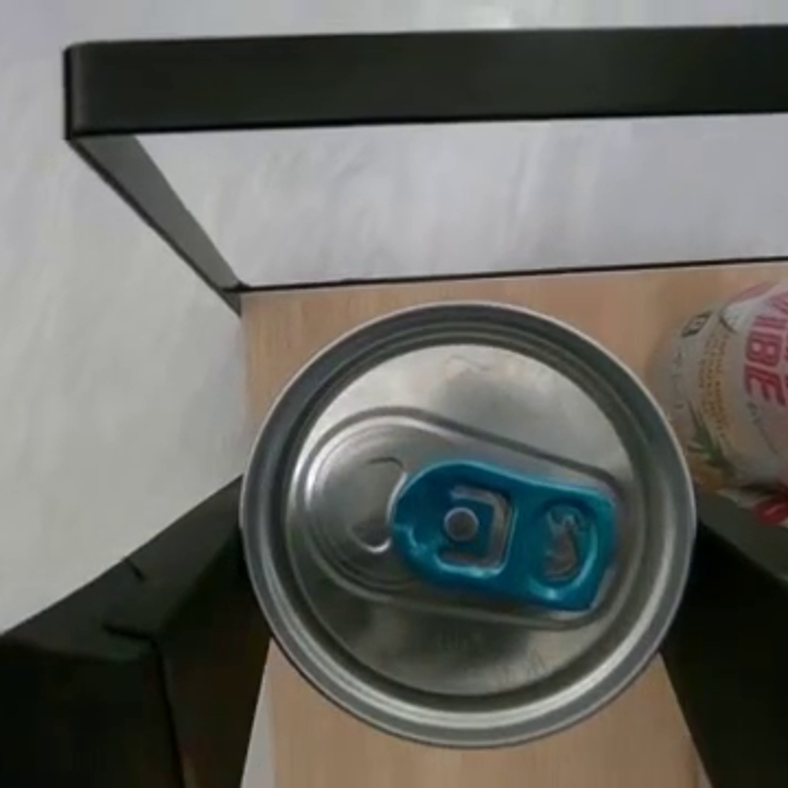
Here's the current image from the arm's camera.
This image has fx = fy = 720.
To have my jaws aim straight at the can @ <467, 493>, which way in my camera view: up or down?
=> up
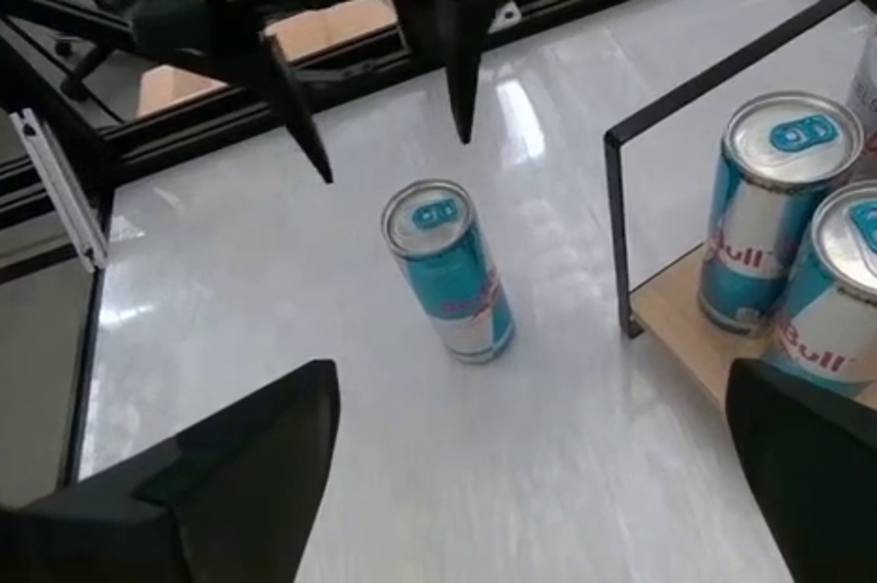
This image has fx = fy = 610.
To have my jaws aim straight at the blue can @ <793, 133>, which way in my camera view: up or down?
=> up
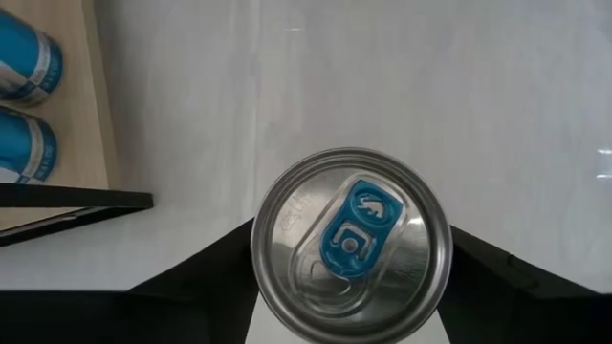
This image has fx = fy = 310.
To have my jaws aim straight at the blue can @ <29, 142>, which way in my camera view: up or down?
=> up
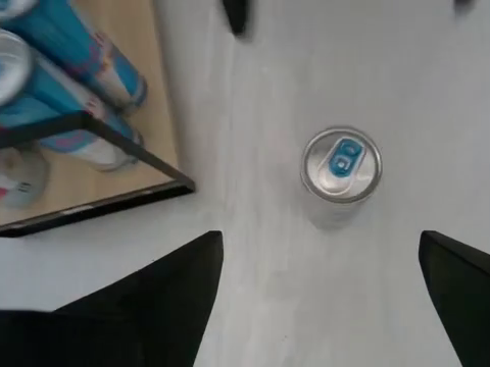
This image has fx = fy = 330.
To have my jaws aim straight at the can @ <17, 92>, which way in my camera view: up or down?
=> up
